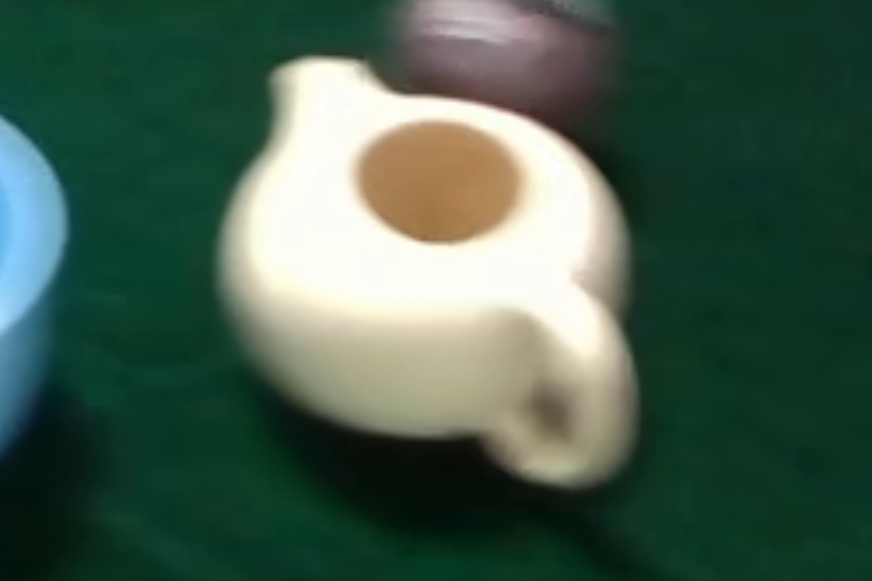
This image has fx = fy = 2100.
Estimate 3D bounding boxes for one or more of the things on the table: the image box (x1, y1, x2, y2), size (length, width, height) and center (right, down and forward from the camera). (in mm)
- cream toy teapot: [221, 60, 637, 490]; [100, 98, 57]; [-1, -2, 518] mm

